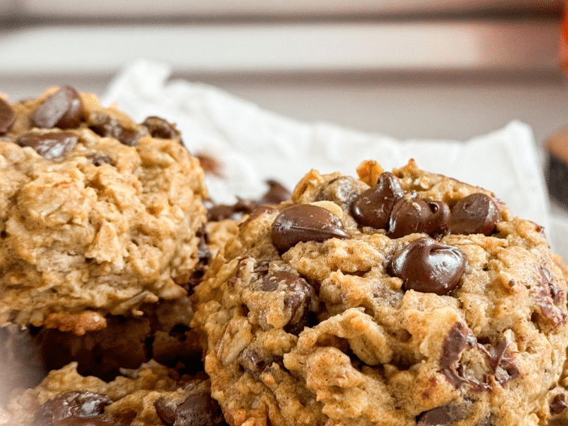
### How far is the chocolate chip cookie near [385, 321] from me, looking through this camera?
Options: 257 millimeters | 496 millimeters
257 millimeters

